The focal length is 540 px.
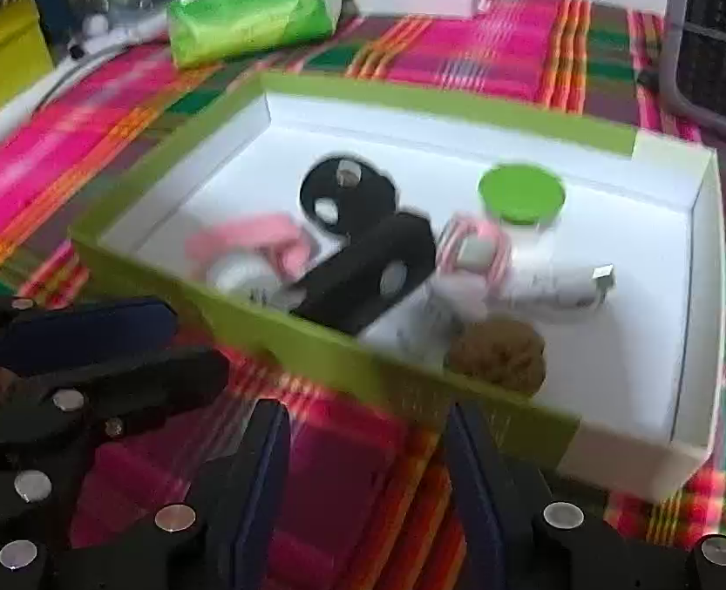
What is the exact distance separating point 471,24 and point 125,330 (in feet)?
1.239

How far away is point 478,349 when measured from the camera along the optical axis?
154 mm

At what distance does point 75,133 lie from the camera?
34.3 centimetres

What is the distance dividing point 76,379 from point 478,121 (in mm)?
204

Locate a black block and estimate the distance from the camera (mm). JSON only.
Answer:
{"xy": [367, 271], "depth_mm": 179}

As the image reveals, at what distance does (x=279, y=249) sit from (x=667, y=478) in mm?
155

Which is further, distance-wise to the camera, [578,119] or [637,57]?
[637,57]

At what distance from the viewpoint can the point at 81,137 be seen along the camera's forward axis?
1.107 feet

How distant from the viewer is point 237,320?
0.559 ft

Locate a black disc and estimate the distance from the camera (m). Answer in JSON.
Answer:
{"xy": [345, 193], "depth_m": 0.221}

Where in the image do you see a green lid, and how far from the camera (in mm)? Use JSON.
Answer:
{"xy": [521, 194], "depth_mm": 191}

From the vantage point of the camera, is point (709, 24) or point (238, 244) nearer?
point (238, 244)

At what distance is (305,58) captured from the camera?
37.0cm

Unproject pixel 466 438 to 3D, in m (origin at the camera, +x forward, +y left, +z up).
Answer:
(0.105, -0.021, -0.029)

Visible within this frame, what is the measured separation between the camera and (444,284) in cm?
17.4

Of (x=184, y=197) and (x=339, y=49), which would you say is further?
(x=339, y=49)

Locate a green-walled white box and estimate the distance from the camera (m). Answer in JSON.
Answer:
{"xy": [332, 345], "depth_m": 0.151}

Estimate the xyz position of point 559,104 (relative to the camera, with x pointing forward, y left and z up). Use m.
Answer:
(0.294, -0.119, 0.114)

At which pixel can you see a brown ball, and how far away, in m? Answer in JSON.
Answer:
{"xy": [495, 354], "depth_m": 0.151}

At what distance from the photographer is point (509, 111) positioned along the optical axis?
228mm

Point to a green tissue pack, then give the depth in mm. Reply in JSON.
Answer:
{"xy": [254, 18], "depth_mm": 373}

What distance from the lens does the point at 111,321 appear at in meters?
0.145

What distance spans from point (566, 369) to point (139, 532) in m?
0.145
